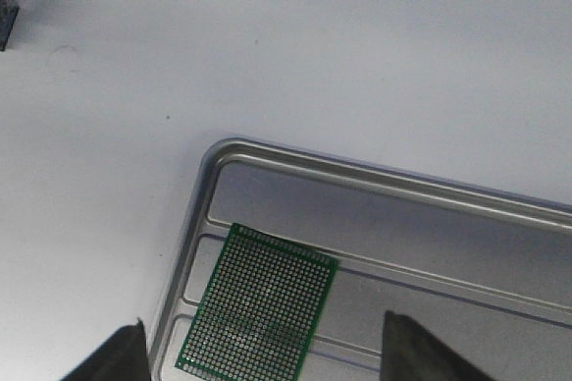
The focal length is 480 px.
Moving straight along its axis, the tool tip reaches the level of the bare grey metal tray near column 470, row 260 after 12.7 cm.
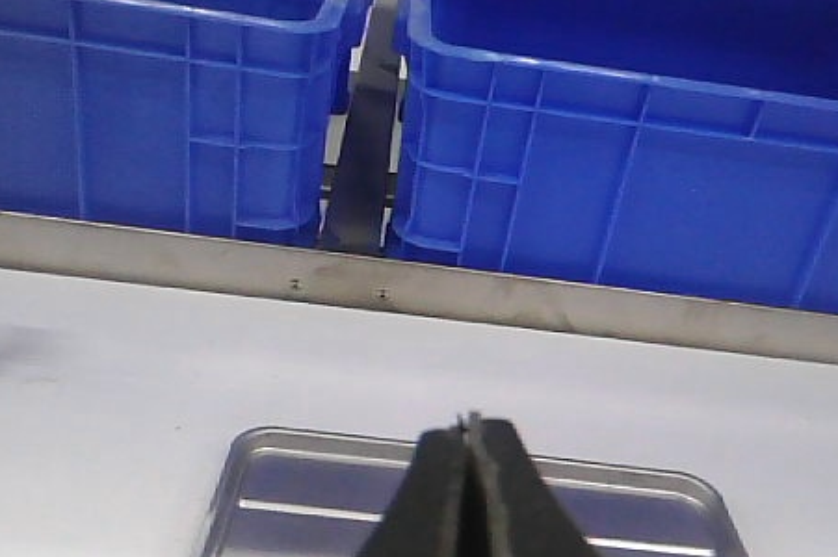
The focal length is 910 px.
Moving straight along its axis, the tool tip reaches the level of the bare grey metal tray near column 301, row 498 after 24.8 cm.
